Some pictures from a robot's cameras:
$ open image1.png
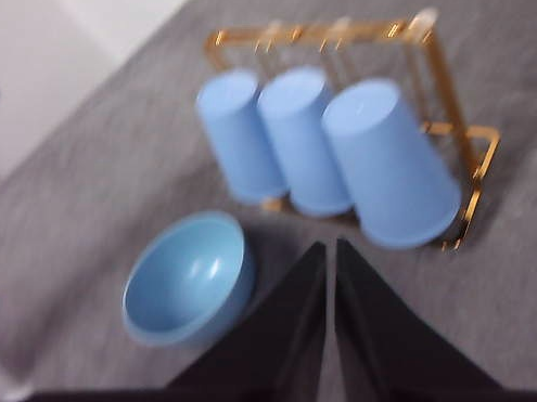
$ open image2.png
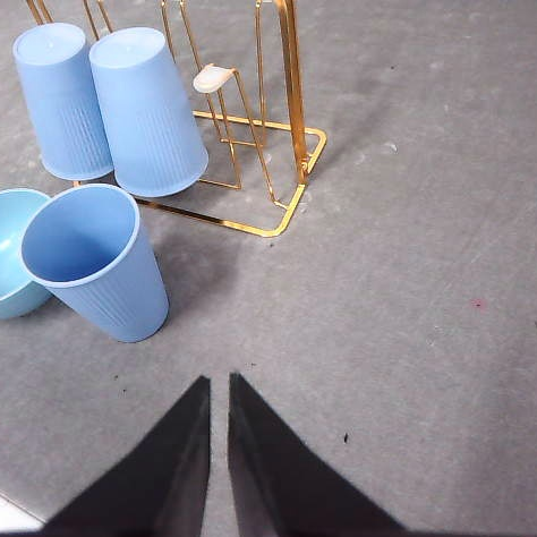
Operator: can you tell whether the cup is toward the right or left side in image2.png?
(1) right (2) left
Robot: (2) left
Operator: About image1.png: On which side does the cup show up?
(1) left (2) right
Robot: (2) right
